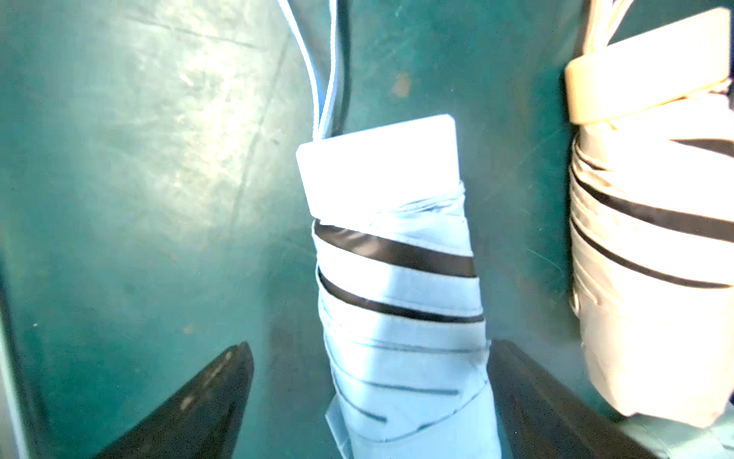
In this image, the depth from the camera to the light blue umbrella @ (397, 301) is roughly 8.2 cm.
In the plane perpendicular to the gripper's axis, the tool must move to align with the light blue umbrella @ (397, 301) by 1.0 cm right and 2.9 cm up.
